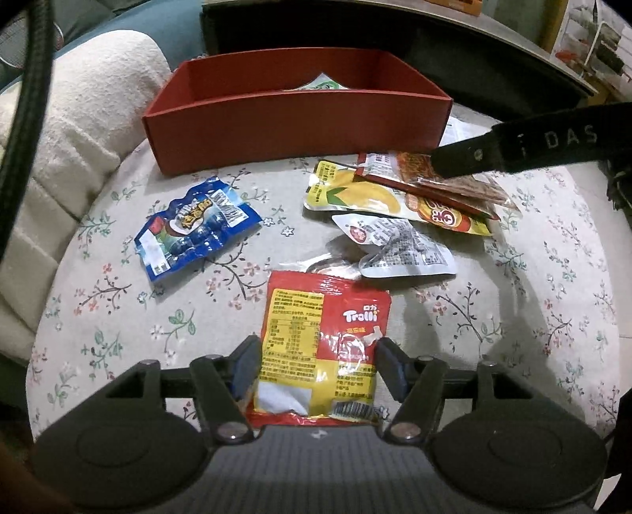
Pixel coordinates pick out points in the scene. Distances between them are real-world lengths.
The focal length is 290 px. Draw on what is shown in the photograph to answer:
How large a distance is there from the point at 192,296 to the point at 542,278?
0.297m

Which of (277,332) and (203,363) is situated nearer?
(203,363)

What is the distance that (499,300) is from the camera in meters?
0.201

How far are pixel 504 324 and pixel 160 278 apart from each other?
254 mm

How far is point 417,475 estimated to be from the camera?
45 millimetres

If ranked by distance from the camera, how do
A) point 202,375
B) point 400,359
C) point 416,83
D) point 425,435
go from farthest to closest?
point 416,83, point 400,359, point 202,375, point 425,435

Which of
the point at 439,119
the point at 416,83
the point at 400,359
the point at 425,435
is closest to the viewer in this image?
the point at 425,435

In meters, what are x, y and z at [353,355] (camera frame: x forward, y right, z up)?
(0.153, 0.019, -0.044)

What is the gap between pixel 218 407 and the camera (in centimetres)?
6.8

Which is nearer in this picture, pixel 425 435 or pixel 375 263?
pixel 425 435

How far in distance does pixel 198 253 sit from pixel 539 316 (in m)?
0.276

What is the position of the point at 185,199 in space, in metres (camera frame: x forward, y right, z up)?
(0.219, -0.109, 0.062)

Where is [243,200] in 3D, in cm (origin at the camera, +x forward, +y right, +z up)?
(23.2, -6.2, 6.1)

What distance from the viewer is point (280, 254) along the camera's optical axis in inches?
8.22

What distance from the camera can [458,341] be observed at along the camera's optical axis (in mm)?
184

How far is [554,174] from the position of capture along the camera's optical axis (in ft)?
1.011

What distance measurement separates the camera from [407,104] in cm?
22.9

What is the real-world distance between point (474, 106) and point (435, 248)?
1.081 ft

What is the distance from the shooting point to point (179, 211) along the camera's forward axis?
0.209 meters

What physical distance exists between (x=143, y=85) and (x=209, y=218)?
0.201 m

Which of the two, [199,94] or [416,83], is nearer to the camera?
[416,83]

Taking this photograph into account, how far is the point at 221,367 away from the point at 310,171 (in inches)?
7.98

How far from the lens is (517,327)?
190 millimetres
